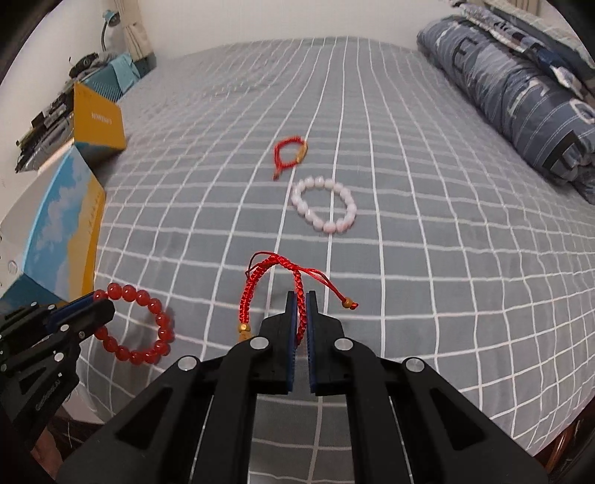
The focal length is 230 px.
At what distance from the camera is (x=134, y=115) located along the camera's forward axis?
522 mm

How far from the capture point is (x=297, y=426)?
4.94 inches

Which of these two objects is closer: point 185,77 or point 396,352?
point 396,352

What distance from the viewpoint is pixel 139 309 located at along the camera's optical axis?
0.179 metres

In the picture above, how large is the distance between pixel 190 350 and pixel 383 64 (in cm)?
93.2

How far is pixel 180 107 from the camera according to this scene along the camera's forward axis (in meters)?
0.482

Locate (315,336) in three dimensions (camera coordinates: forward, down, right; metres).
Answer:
(0.087, 0.038, 0.005)

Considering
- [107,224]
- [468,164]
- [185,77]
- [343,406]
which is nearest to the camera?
[343,406]

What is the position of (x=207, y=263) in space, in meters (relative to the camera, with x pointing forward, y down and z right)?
(0.207, 0.020, -0.093)

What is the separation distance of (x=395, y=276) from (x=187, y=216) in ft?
0.756

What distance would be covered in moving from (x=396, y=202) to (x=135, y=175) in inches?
15.88

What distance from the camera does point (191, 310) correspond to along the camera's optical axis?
0.181 meters

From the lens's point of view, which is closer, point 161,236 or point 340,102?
point 161,236

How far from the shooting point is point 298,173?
0.893 ft

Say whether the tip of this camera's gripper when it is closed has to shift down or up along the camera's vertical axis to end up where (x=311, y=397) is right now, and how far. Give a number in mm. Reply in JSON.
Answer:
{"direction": "down", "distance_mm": 76}

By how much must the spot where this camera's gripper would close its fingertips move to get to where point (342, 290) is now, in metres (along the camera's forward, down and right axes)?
(0.061, 0.004, 0.032)

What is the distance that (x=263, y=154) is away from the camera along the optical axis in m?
0.301

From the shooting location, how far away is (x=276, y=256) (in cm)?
14.1

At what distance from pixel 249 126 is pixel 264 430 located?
0.424 meters

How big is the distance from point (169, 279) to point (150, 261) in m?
0.040

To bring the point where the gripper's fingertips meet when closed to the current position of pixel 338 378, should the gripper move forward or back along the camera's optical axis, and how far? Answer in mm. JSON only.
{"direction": "back", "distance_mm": 63}

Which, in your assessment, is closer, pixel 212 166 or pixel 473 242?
pixel 473 242

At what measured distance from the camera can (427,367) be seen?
0.062 m

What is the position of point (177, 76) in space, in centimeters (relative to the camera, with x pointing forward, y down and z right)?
(67.6, -71.1, -54.0)

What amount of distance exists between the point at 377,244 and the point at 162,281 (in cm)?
21.7

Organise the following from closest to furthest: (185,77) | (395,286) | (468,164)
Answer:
(395,286) → (468,164) → (185,77)

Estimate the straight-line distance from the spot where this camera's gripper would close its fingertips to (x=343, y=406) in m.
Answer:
0.087
